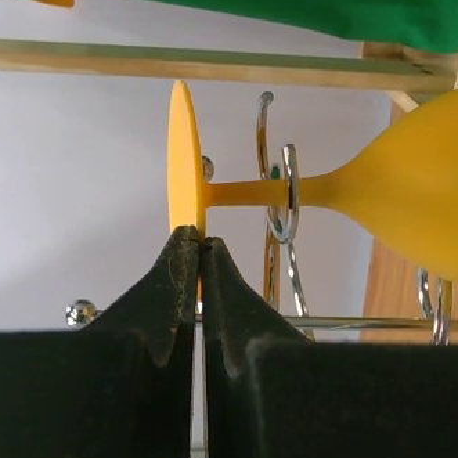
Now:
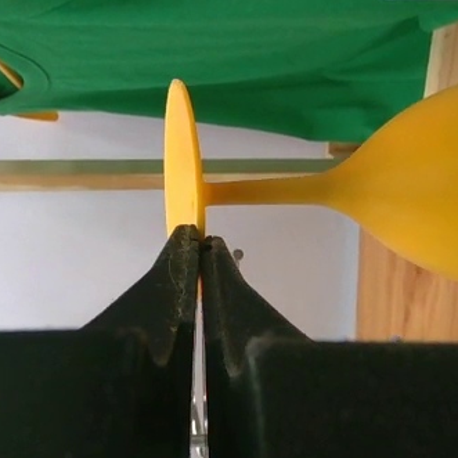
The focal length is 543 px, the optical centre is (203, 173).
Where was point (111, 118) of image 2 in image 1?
[131, 8]
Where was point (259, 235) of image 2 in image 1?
[280, 145]
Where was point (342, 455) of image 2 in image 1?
on the gripper
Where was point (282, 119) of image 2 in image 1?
[316, 14]
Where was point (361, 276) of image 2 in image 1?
hidden
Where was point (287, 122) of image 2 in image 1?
[320, 17]
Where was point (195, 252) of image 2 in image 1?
on the gripper
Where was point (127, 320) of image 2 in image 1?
on the gripper
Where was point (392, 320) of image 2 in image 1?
hidden
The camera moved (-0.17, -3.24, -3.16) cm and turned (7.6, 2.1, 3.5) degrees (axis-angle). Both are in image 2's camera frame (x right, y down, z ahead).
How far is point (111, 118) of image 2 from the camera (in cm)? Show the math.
In image 1: (131, 8)
Lens distortion: small
With the camera's turn undone = (131, 8) rotated by (-7.6, -2.1, -3.5) degrees = (106, 88)
Parallax in y = 88 - 118 = -30 px
Pixels from centre = 88 - 173 = -85 px
Depth = (focal length * move down - pixels from centre * move ahead) / parallax = (543 * (-3.24) - (-85) * (-3.16)) / (-30) = (-1759.32 - 268.6) / (-30) = -2027.92 / (-30) = 67.6 cm
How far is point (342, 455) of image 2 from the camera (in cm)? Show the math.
In image 1: it moves with the camera, so can't triangulate
Depth by eye ~ 3.0 cm
